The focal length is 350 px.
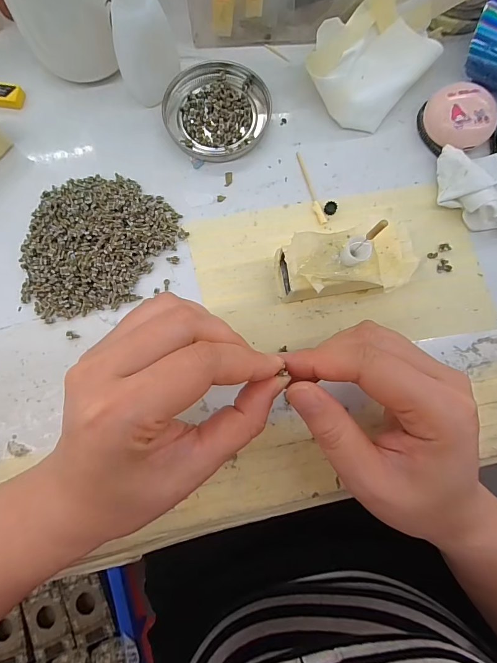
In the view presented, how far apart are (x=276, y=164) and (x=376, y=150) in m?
0.076

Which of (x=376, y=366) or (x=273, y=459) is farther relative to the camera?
(x=273, y=459)

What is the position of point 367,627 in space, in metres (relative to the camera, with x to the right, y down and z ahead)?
(0.085, 0.214, 0.273)

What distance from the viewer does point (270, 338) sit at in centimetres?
23.9

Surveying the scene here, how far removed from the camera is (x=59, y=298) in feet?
0.760

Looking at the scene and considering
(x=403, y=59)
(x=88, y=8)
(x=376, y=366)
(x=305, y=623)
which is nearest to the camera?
(x=376, y=366)

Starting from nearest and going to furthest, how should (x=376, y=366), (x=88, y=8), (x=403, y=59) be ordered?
(x=376, y=366) < (x=88, y=8) < (x=403, y=59)

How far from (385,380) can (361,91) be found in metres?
0.217

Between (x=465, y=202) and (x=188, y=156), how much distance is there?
7.86 inches

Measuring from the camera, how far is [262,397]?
0.160m

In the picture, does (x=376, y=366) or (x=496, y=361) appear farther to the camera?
(x=496, y=361)

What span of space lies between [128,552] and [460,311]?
266mm

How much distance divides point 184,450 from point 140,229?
0.515 ft

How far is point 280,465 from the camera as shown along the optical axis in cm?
22.9

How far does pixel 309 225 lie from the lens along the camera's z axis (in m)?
0.249

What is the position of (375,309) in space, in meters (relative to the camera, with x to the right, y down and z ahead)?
(0.086, -0.016, 0.243)

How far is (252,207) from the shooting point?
0.824 feet

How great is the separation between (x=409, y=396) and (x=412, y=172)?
0.615 feet

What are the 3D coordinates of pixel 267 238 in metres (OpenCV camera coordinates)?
(0.013, -0.067, 0.248)

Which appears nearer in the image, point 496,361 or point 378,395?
point 378,395

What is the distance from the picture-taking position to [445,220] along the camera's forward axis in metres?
0.253

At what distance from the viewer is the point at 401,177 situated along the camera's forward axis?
259 mm

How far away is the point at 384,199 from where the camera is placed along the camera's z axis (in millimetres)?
255
